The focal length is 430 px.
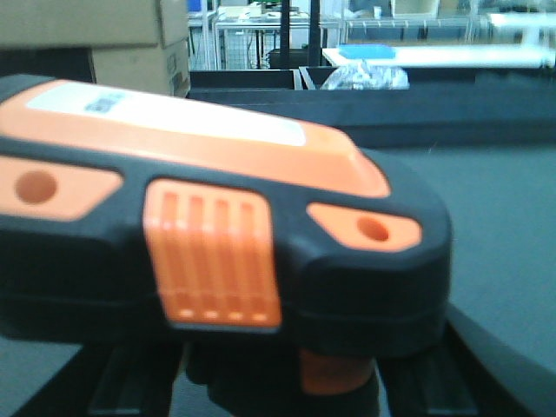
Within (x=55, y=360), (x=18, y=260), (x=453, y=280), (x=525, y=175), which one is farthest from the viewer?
(x=525, y=175)

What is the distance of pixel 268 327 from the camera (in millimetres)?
71

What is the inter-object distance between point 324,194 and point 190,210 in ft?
0.07

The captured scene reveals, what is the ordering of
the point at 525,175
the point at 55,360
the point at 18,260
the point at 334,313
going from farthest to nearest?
1. the point at 525,175
2. the point at 55,360
3. the point at 334,313
4. the point at 18,260

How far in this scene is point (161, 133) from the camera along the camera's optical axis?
7.7 centimetres

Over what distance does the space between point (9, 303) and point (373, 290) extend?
0.06 metres

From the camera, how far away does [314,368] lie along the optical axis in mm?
79

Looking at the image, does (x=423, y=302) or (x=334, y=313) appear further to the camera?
(x=334, y=313)

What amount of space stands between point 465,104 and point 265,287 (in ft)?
2.36

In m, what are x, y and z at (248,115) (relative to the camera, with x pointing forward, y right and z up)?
(0.100, -0.007, 0.019)

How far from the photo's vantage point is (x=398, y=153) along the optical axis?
68.8 centimetres

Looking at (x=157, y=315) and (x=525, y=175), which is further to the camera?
(x=525, y=175)

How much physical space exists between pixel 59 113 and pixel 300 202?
0.05 m

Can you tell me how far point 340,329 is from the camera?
0.297 ft

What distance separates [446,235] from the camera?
7.2 centimetres

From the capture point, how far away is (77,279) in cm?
6.3

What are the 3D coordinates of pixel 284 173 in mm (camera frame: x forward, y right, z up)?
(76, 1, 4)

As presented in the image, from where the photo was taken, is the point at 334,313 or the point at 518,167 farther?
the point at 518,167

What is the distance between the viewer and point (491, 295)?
37.1 cm

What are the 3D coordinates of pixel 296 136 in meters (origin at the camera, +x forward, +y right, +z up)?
(0.088, 0.004, 0.012)

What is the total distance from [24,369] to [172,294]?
308 millimetres

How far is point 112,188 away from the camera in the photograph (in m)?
0.07
